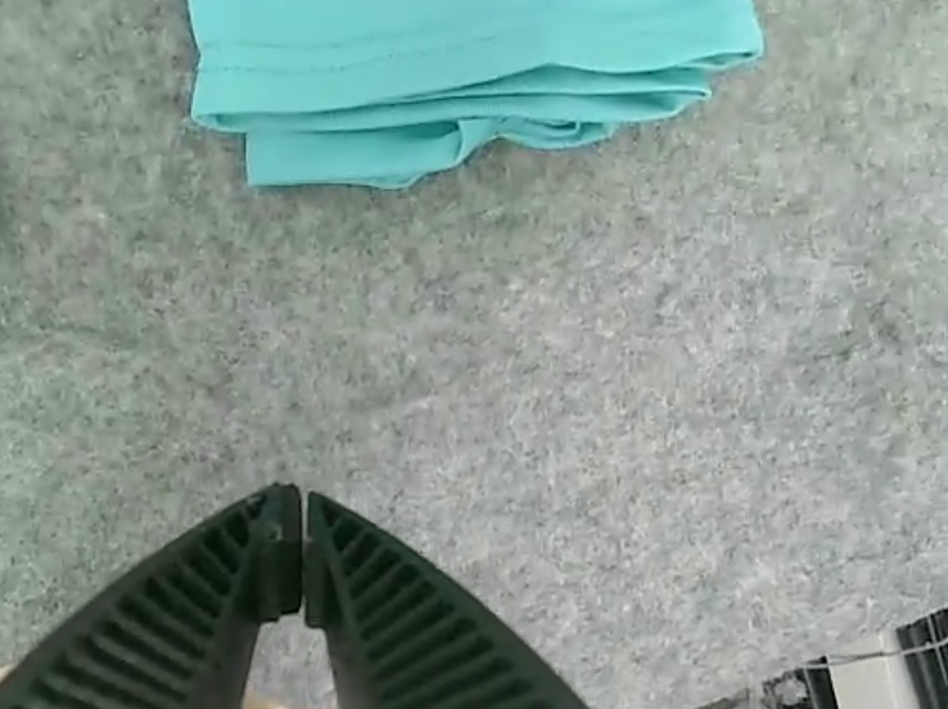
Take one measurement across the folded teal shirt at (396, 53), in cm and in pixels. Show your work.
Actual size ~ 14.7 cm
Opposite edges: (199, 53), (759, 53)
Size in pixels = 759 - 199 = 560 px
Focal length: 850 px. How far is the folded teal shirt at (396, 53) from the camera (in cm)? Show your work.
Depth = focal length * actual size / size in pixels = 850 * 14.7 / 560 = 22.3 cm
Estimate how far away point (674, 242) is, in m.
0.263
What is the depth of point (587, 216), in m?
0.258
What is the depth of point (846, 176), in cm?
27.0
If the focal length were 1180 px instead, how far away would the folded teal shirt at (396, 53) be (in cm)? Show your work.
Depth = focal length * actual size / size in pixels = 1180 * 14.7 / 560 = 31.0 cm
